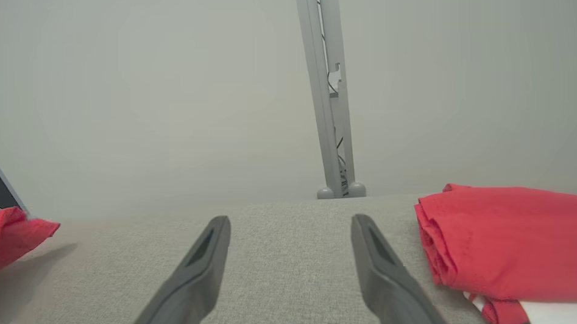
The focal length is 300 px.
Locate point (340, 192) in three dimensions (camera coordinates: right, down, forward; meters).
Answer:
(0.123, 0.074, 0.709)

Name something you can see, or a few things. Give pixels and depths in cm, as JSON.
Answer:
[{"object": "grey post", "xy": [323, 76], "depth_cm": 62.0}]

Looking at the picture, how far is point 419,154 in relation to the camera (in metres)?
0.645

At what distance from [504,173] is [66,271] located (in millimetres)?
777

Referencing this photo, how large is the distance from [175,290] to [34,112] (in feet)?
3.132

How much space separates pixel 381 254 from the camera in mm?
86

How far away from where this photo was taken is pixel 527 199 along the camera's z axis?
25.3 cm

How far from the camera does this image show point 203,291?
0.075m

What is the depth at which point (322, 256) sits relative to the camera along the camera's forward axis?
0.902 feet

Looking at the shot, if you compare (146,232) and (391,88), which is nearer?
(146,232)

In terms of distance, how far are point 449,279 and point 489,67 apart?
1.690ft

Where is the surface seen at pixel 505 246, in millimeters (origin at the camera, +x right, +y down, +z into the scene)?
(158, 62, 211)

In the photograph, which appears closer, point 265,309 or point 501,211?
point 265,309

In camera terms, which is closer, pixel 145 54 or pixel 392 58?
pixel 392 58

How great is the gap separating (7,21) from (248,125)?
601mm

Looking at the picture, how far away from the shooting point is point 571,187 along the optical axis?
0.602 m

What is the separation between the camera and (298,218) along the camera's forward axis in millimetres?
362

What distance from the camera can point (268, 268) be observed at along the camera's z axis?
0.271m
